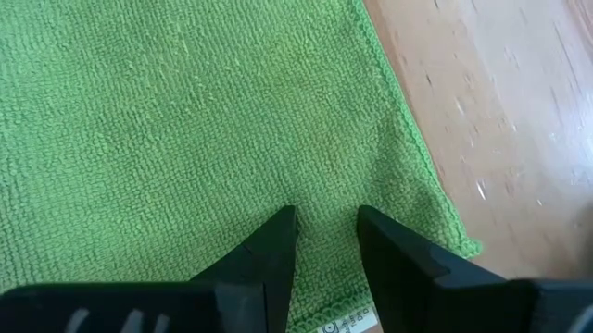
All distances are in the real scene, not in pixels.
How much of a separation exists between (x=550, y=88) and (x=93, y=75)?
0.17 meters

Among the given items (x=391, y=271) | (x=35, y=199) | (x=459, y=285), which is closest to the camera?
(x=459, y=285)

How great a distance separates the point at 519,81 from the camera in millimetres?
110

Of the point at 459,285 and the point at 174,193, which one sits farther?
the point at 174,193

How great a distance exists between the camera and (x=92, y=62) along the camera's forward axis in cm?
10.5

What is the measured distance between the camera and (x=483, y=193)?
10.4cm

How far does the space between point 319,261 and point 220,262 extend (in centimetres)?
4.3

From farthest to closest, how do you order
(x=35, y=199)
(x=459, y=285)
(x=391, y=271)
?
1. (x=35, y=199)
2. (x=391, y=271)
3. (x=459, y=285)

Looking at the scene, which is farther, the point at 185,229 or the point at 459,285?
the point at 185,229

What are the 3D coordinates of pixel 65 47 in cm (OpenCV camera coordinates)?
(-8.3, -4.3, 10.6)

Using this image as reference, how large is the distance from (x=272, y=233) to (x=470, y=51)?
3.80 inches

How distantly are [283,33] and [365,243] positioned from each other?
79 millimetres

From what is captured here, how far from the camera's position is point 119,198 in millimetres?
100

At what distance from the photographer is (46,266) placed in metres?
0.10

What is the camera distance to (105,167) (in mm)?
101

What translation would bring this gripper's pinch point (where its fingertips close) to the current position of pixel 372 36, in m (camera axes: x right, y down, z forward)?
(0.016, -0.066, 0.000)

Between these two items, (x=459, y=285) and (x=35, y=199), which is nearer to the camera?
(x=459, y=285)

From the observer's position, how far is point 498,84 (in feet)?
0.36

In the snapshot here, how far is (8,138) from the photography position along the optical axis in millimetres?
99

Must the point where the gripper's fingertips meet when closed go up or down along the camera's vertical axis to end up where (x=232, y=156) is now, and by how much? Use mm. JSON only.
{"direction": "up", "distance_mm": 22}

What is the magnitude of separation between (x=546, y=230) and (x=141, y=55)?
0.509 ft

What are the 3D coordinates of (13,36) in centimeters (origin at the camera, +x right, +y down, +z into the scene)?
(-9.9, -4.6, 10.4)

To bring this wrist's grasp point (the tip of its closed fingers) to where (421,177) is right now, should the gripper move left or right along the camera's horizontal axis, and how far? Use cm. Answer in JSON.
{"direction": "right", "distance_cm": 3.1}

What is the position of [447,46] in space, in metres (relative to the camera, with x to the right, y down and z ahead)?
(0.054, -0.044, 0.109)

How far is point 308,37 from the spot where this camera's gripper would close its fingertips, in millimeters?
67

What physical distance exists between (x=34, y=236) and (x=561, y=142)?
0.602 ft

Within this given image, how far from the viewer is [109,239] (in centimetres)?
9.8
